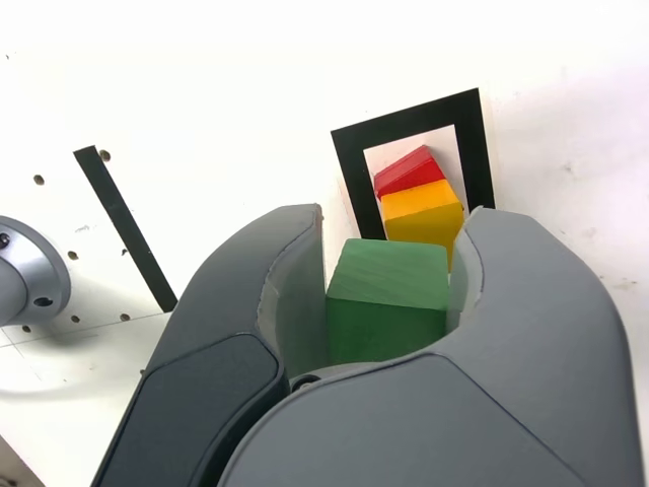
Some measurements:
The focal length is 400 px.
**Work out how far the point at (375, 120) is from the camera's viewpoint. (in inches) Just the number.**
10.3

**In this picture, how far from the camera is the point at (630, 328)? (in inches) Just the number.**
12.1

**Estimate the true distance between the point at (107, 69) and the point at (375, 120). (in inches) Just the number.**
7.3

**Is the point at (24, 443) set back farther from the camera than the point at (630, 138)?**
yes

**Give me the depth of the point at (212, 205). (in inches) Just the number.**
11.9

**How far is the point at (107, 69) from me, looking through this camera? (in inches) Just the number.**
10.6

